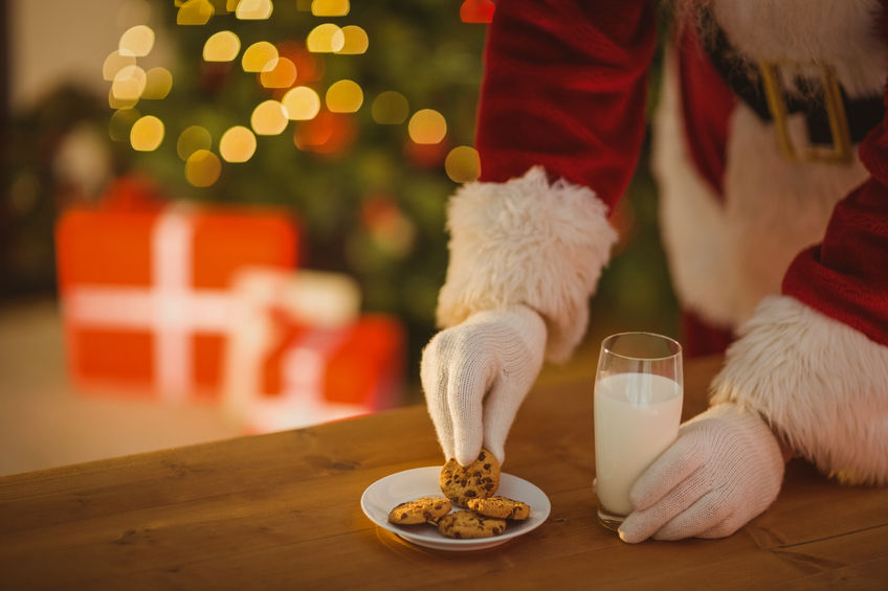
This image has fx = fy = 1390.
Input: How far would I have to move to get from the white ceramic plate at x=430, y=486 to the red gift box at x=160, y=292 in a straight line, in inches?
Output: I'd say 43.0 inches.
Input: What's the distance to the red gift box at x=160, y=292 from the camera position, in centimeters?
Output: Depth: 217.6 centimeters.
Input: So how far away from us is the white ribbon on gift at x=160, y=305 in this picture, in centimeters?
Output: I'd estimate 218.5 centimeters.
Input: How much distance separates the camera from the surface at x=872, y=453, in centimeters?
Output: It's about 120.6 centimeters away.
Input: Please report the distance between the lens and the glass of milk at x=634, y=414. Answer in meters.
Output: 1.143 meters from the camera.
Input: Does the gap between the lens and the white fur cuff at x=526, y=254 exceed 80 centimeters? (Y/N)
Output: Y
